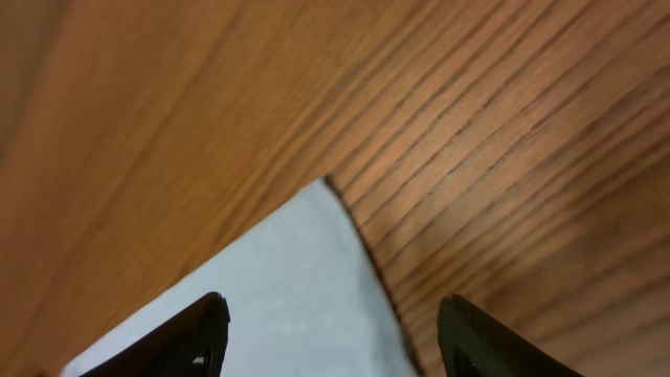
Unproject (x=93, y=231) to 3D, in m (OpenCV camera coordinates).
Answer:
(-0.198, 0.037, 0.279)

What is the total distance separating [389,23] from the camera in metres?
0.156

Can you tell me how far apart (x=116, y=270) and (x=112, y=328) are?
4.8cm

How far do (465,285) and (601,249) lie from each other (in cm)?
5.0

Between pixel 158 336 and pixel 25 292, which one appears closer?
pixel 158 336

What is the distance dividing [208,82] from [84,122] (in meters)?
0.150

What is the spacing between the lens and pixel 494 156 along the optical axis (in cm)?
13.7

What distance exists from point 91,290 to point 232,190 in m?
0.183

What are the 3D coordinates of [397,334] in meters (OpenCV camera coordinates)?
(0.030, 0.068, 0.156)

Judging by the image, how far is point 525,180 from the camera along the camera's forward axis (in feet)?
0.432

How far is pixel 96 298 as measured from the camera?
0.279m

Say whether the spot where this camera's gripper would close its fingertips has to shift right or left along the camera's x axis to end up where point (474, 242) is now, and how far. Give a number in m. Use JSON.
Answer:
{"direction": "right", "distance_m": 0.059}

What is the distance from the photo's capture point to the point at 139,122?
0.247 metres

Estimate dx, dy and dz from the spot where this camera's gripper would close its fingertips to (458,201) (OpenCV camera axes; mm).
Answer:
(54, -29, 49)

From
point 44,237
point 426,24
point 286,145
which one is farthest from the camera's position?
point 44,237

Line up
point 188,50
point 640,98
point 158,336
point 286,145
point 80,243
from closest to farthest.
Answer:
point 158,336
point 640,98
point 286,145
point 188,50
point 80,243

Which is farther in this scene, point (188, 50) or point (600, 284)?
point (188, 50)

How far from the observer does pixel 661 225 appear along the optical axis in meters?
0.113

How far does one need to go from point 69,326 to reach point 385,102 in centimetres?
33.9

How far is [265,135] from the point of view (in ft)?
0.629

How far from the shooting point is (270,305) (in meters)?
0.191

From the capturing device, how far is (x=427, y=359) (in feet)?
0.493

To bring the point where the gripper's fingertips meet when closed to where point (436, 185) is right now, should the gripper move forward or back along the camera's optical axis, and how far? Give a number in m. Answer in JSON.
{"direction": "forward", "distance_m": 0.053}

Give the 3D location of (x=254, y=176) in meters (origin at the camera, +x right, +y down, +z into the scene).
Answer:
(-0.044, -0.006, 0.196)

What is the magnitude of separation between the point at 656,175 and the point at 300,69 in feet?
0.504

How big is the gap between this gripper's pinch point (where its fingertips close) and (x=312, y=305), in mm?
88
